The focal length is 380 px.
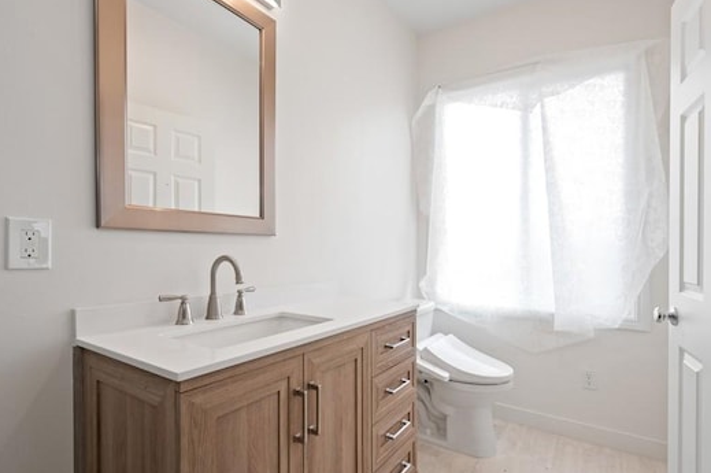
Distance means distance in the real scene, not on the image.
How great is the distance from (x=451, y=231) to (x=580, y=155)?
88 centimetres

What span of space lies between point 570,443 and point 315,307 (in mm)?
1722

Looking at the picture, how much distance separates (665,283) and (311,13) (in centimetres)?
223

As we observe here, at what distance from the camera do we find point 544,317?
2.17 metres

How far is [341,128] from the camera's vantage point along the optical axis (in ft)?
6.61

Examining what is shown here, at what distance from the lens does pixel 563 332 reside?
82.5 inches

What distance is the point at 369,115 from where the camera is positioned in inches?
87.7

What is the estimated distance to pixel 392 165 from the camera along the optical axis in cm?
245

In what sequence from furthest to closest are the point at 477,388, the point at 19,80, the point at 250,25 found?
the point at 477,388
the point at 250,25
the point at 19,80

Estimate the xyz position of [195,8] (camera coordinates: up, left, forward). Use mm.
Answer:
(774, 537, 1364)

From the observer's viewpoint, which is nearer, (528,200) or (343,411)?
(343,411)

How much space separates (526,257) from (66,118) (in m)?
2.17

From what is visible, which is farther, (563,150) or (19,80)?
(563,150)

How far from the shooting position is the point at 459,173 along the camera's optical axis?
248cm

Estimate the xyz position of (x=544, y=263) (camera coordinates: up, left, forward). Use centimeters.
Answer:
(-16, -113, 217)

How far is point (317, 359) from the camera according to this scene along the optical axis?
3.60 ft

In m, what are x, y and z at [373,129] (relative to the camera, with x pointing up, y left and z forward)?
(0.63, -0.12, 2.27)

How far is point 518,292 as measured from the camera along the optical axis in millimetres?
2239

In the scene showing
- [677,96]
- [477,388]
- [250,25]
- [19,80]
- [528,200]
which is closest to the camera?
[19,80]

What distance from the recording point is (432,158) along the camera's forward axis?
8.56 feet

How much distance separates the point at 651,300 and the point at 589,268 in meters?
0.35

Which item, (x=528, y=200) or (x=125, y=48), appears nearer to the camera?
(x=125, y=48)

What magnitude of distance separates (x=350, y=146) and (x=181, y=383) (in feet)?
5.03
